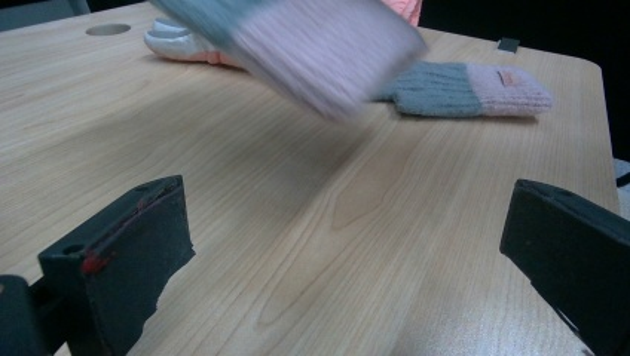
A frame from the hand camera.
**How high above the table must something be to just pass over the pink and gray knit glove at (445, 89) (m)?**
About 0.017 m.

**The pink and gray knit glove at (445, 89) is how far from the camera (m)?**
About 0.266 m.

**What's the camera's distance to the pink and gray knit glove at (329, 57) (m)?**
About 0.144 m.

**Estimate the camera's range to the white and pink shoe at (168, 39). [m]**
About 0.300 m.

